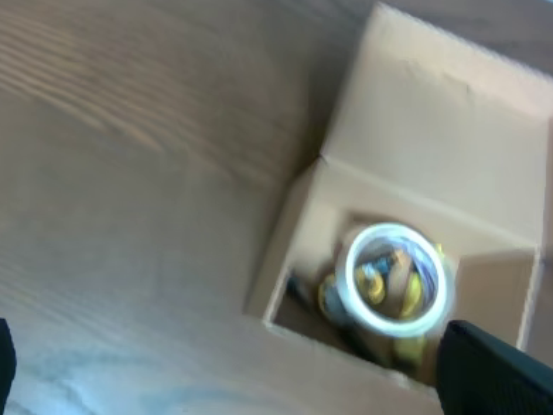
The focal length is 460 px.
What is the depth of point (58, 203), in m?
0.425
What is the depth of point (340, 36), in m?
0.498
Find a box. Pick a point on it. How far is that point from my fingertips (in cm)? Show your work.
Where the fingertips would meet: at (217, 344), depth ≈ 9.5 cm
Box: at (454, 159), depth ≈ 37.3 cm
Forward = object depth − fingertip depth = 37.3 − 9.5 = 27.8 cm
Right of the fingertips ≈ 19.1 cm
Down from the fingertips ≈ -5.2 cm
Straight-line distance = √(forward² + right² + down²) = √(27.8² + 19.1² + (-5.2)²) = 34.1 cm
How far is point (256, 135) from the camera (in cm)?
46.1
